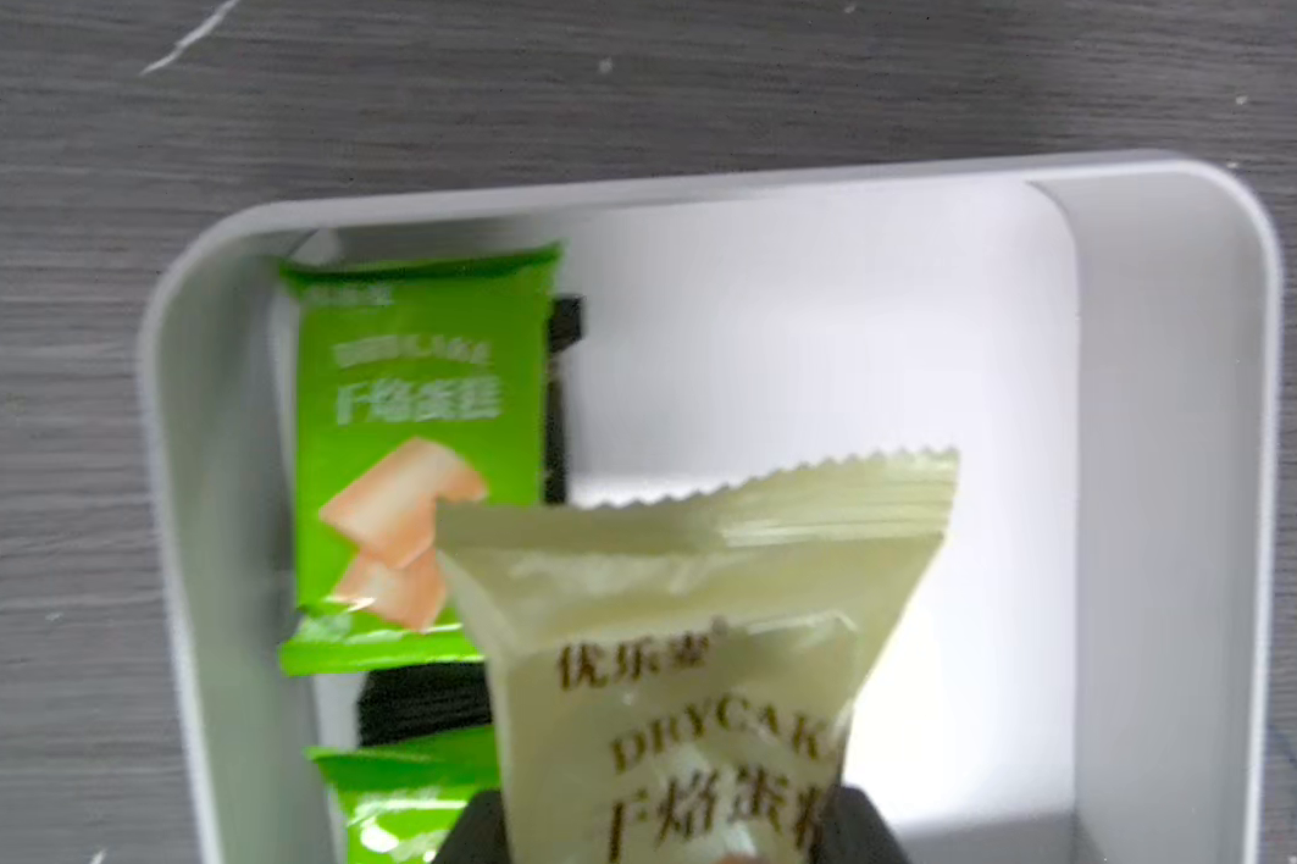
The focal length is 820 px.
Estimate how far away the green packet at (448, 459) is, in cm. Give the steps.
Actual span ≈ 4.3 cm
Edges: (297, 459), (543, 459)
Span in the image = 543 - 297 = 246 px
Depth = focal length × actual span / span in the image = 820 × 4.3 / 246 = 14.3 cm
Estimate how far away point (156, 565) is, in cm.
17.7
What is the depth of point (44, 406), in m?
0.17
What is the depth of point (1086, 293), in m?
0.19
